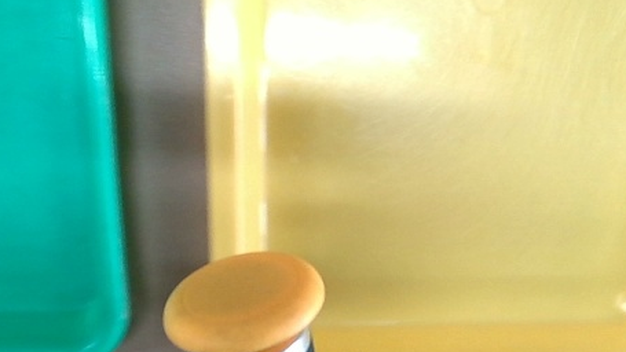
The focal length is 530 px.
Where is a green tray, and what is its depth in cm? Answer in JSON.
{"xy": [2, 268], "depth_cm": 26.9}
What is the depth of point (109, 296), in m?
0.260
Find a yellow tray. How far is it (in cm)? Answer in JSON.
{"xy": [482, 69], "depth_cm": 26.4}
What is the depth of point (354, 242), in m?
0.279
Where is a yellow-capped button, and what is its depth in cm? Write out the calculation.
Position in the image: (246, 304)
Edges: (165, 308), (321, 308)
Size in the image = 321 - 165 = 156 px
True size ≈ 3.9 cm
Depth = focal length * true size / size in the image = 530 * 3.9 / 156 = 13.2 cm
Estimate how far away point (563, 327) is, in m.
0.297
